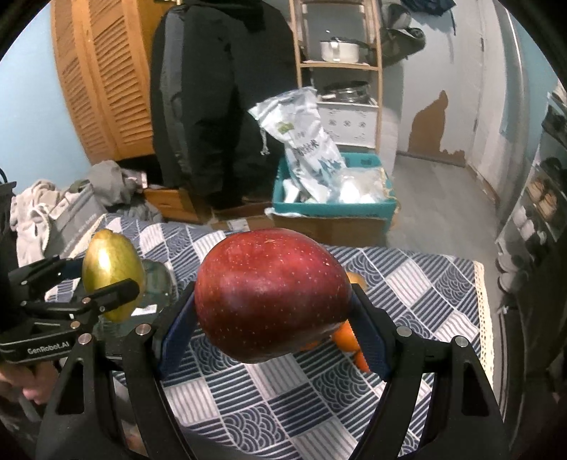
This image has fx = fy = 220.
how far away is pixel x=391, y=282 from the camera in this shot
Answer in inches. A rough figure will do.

15 inches

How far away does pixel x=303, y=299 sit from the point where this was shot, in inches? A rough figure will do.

3 inches

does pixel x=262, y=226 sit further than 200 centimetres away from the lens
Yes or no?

no

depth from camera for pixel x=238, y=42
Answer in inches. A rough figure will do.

19 inches

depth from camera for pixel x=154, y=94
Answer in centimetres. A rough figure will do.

56 centimetres

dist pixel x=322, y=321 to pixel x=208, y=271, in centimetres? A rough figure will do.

5 centimetres

